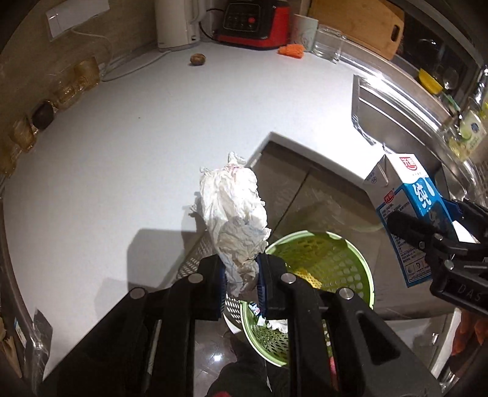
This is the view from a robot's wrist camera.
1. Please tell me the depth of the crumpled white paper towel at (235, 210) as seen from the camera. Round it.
10 cm.
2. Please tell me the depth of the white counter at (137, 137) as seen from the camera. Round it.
22 cm.
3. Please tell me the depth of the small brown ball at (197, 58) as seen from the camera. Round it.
33 cm.
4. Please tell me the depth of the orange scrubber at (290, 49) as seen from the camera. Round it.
40 cm.
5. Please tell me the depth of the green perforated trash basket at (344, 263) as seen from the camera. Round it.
34 cm.
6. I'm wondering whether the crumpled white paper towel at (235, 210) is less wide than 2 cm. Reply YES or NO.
NO.
